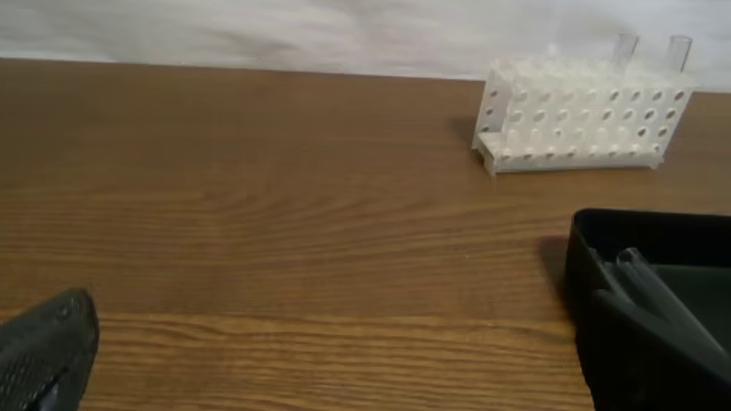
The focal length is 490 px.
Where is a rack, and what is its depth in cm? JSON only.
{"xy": [587, 122], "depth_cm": 44.4}
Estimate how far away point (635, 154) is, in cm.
46.9
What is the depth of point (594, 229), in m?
0.346
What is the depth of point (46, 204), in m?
0.389
